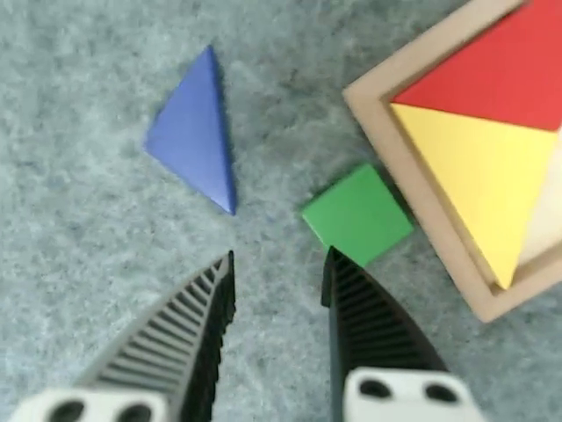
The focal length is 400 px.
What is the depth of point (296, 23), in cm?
15.8
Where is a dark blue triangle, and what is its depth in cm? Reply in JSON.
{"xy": [194, 132], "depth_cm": 15.9}
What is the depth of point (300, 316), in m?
0.187
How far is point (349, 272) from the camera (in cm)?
11.7
